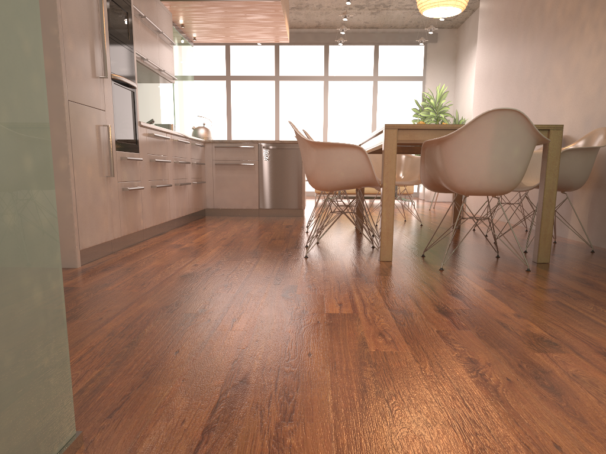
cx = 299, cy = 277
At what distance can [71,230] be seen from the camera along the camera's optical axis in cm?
287

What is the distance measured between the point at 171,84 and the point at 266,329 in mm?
10405

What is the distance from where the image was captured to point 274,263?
3106 millimetres

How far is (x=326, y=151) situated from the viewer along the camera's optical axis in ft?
10.4

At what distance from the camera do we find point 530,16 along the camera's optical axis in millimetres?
5210

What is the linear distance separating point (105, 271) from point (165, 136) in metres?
1.97

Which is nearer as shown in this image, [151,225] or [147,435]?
[147,435]

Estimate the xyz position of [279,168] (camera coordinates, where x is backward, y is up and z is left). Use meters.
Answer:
(-6.19, 1.30, 0.24)

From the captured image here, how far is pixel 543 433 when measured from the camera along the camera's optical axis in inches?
43.1

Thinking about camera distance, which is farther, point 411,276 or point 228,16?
point 228,16

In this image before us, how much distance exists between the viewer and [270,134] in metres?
11.1

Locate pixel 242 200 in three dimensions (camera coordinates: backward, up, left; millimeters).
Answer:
(-6290, 928, 684)

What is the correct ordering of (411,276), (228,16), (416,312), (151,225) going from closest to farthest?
1. (416,312)
2. (411,276)
3. (151,225)
4. (228,16)

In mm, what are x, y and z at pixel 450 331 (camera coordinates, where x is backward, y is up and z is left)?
(-1790, -186, -517)

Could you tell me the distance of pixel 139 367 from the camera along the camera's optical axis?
1.45 m

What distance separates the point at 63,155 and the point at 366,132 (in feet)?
29.5

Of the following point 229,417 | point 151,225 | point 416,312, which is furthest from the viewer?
point 151,225

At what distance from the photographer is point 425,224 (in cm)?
552

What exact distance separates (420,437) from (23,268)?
81 centimetres

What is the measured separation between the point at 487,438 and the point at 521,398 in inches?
9.6

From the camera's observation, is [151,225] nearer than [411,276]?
No

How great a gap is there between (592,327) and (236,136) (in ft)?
33.1

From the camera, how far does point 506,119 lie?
2675mm
